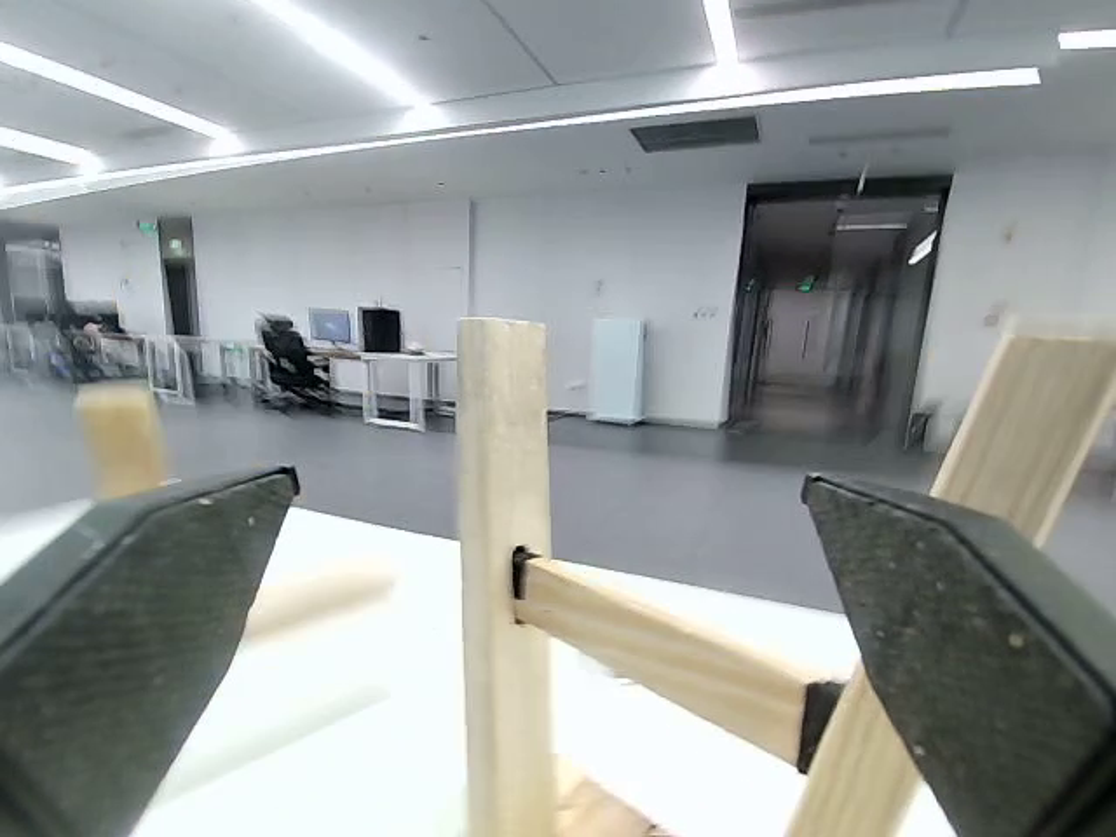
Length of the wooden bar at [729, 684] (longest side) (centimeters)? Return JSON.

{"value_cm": 10.6}

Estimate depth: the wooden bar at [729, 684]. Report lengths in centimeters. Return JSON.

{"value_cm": 16.0}

